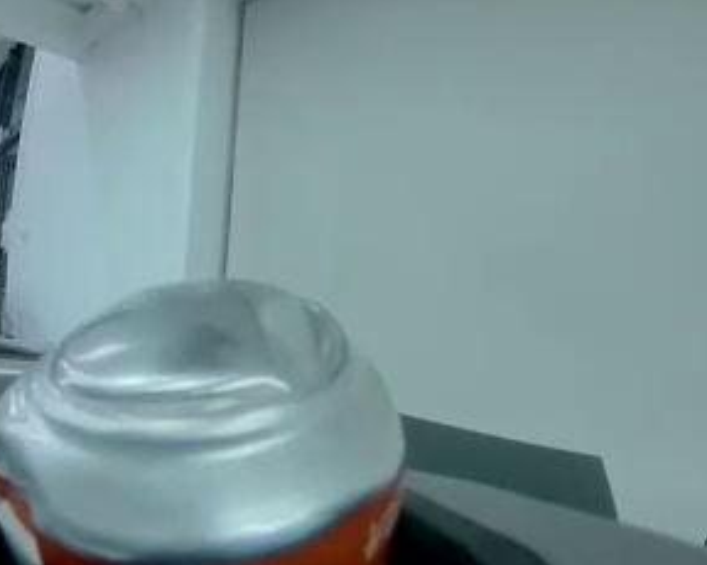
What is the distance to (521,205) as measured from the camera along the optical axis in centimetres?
106.3

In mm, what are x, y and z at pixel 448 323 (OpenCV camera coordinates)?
(277, 116, 1142)

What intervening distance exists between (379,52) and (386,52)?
29 millimetres

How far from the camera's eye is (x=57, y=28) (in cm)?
152.3

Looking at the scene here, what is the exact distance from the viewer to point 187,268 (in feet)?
4.385

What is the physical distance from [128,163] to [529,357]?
1765 mm

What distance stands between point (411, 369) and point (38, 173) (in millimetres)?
2758

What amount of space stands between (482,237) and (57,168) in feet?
7.995

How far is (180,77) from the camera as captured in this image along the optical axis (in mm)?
1367

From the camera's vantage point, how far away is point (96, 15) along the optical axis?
5.202 ft

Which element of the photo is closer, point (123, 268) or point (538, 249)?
point (538, 249)

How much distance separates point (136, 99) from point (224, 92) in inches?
20.35

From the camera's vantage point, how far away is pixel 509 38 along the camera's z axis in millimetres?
1058

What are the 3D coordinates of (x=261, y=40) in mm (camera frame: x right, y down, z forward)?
(-327, -1054, 1433)

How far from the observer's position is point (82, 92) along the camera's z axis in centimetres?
174.5

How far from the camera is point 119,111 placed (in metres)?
1.551

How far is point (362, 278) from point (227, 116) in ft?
2.929

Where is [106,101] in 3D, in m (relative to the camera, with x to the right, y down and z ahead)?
(-1.269, -1.035, 1.607)

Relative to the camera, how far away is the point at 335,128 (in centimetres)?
129.4

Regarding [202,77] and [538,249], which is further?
[202,77]
